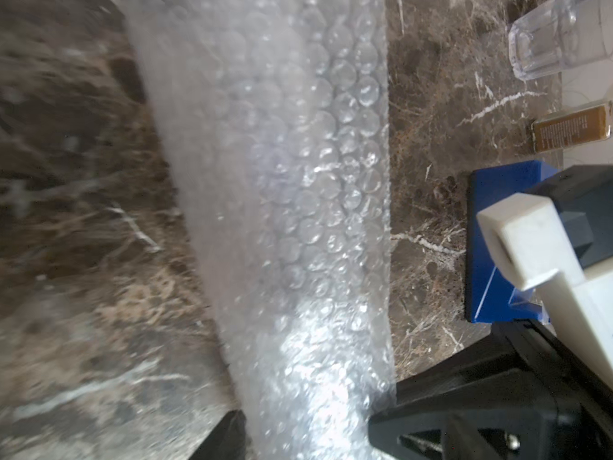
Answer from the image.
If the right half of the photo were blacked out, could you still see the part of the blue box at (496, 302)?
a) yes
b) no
b
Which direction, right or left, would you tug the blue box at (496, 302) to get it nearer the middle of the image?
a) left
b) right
a
